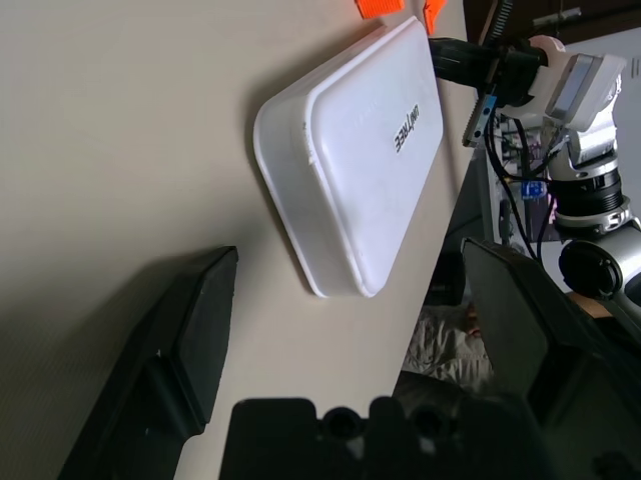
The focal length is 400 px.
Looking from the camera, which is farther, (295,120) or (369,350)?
(369,350)

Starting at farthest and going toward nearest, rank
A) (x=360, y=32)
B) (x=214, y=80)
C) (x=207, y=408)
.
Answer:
1. (x=360, y=32)
2. (x=214, y=80)
3. (x=207, y=408)

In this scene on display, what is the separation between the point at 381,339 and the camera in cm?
29.0

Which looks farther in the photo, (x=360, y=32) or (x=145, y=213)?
(x=360, y=32)

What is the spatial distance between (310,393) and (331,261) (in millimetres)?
72

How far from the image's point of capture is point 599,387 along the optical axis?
0.07 metres

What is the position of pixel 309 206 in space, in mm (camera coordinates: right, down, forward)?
(-4, -15, 160)

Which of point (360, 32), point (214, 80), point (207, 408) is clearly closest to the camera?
point (207, 408)

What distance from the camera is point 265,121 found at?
15.0 centimetres

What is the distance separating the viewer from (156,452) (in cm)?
7.6

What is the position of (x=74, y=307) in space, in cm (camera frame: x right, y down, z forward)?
(-6.1, 1.6, 9.7)

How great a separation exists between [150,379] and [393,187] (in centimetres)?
16.4

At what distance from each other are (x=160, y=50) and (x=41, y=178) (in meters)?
0.05

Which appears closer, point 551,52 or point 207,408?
point 207,408

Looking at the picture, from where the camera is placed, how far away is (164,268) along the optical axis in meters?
0.12

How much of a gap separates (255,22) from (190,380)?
5.47 inches

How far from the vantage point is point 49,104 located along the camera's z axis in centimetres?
9.1

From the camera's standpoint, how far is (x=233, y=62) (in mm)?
146

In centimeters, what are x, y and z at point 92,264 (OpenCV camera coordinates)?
(-5.9, 0.6, 10.1)

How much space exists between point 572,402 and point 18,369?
11.5cm

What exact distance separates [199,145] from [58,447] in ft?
0.30

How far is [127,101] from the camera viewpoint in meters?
0.11

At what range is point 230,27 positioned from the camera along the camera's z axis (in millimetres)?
144
